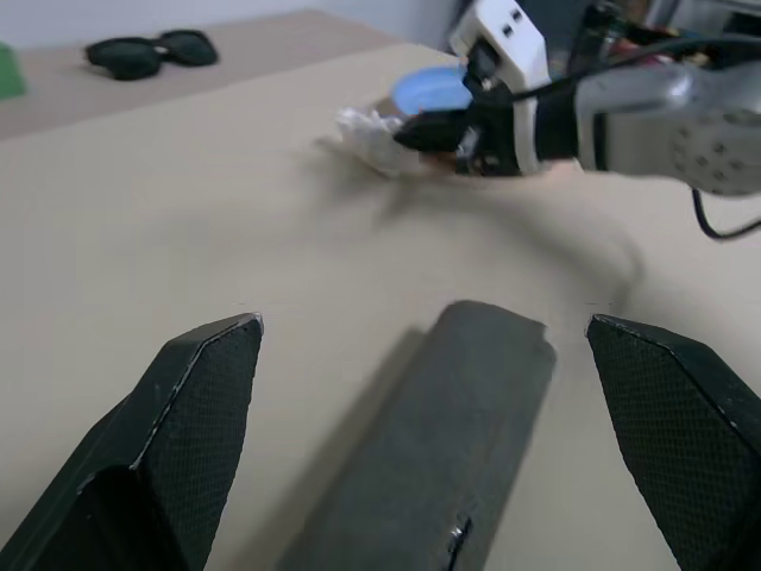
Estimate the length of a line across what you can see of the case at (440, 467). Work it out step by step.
True size ≈ 5.6 cm
Opposite edges: (372, 422), (503, 508)
Size in pixels = √((503 - 372)² + (508 - 422)²) = 157 px
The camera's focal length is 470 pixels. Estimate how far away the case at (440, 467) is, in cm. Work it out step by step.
Depth = focal length × true size / size in pixels = 470 × 5.6 / 157 = 16.8 cm
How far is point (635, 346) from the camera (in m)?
0.085
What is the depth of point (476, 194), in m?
0.382
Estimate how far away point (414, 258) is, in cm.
30.7
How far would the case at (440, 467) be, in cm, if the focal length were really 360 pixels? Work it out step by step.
Depth = focal length × true size / size in pixels = 360 × 5.6 / 157 = 12.8 cm
